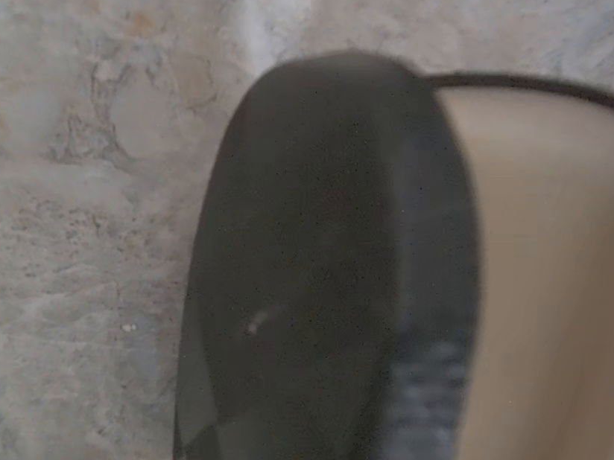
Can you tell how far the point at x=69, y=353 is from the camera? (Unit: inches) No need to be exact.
3 inches
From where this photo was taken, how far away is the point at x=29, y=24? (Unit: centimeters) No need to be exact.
7 centimeters
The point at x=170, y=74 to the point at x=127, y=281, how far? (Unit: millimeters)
34 millimeters
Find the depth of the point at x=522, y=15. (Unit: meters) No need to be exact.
0.12 meters
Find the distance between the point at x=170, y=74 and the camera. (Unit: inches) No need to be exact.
3 inches
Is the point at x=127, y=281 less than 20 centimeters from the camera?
yes
